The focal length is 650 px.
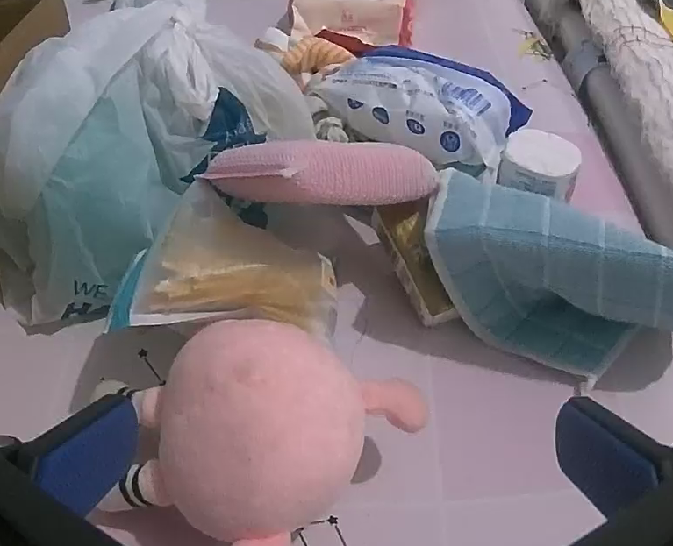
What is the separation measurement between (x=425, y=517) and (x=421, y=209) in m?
0.167

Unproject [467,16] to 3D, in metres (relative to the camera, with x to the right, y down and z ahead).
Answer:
(0.136, -0.268, 0.638)

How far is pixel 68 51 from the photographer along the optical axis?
12.86 inches

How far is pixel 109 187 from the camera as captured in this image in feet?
1.023

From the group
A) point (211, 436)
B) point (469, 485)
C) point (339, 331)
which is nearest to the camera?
point (211, 436)

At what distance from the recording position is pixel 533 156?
1.222 ft

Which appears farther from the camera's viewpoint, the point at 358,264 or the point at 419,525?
the point at 358,264

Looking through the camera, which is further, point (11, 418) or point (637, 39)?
point (637, 39)

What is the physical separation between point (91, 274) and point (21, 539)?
0.293 metres

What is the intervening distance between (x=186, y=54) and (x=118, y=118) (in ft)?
0.226

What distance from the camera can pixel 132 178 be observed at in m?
0.319

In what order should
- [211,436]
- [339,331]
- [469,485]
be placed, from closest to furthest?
[211,436]
[469,485]
[339,331]

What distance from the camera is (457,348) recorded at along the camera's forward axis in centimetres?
35.0

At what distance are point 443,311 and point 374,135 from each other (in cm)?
12.0

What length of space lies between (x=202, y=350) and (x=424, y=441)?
4.64 inches

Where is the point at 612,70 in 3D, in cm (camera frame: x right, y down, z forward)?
(22.8, -16.7, 49.1)

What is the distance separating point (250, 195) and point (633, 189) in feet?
0.889

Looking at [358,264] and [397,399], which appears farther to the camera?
[358,264]

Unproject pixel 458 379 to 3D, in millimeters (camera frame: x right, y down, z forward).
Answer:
(63, 56, 335)

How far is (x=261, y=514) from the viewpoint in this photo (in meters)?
0.225

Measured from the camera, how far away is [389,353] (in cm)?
34.8

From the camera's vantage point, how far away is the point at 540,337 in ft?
1.122

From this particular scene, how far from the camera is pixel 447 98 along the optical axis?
1.340 ft
